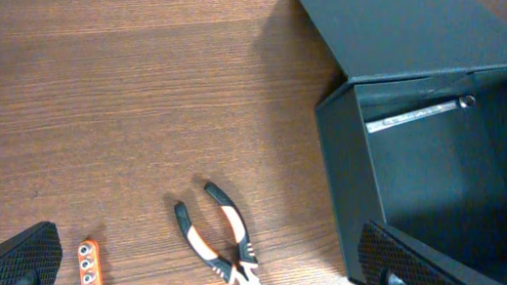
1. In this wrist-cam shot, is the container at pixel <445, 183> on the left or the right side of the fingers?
That's right.
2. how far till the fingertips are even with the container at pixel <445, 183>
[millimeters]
210 mm forward.
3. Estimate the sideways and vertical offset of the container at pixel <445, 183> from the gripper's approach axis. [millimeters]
It's 256 mm right and 136 mm down.
